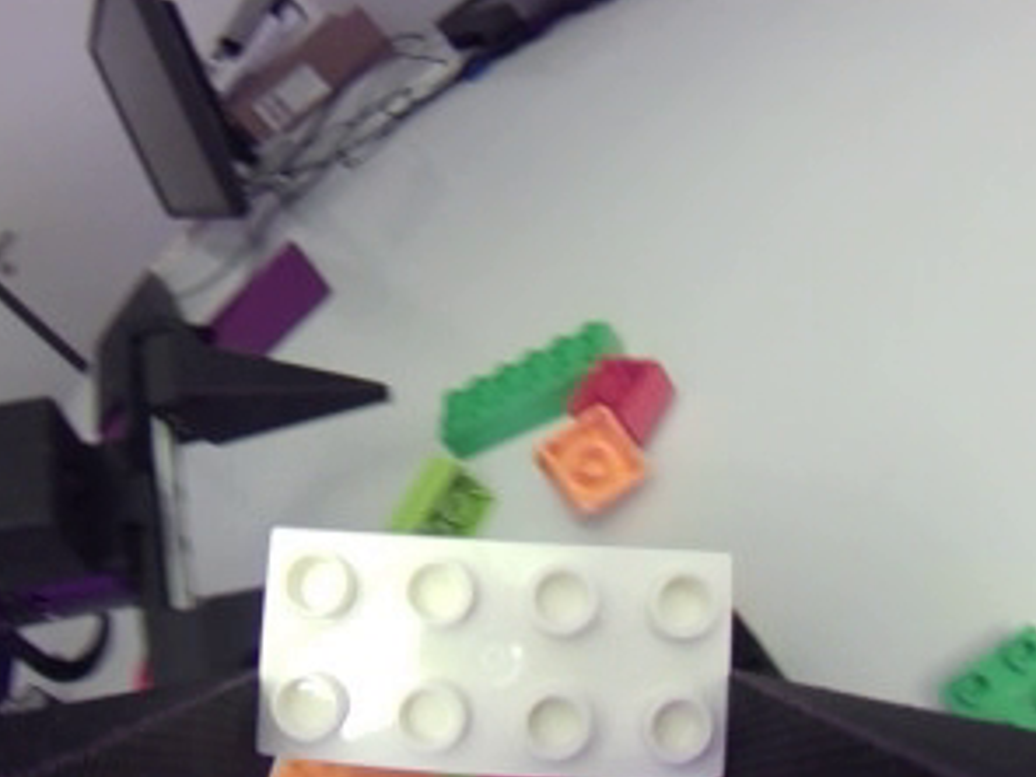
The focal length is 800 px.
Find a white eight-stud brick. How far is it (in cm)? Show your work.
Pixel: (498, 642)
Edge pixels: (263, 645), (728, 672)
Size in the image = sqrt((728 - 263)^2 + (672 - 645)^2) = 466 px
True size ≈ 6.8 cm
Distance from the camera = focal length * true size / size in the image = 800 * 6.8 / 466 = 11.7 cm
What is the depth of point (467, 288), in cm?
51.2
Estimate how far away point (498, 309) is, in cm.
47.2
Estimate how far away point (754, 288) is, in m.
0.345
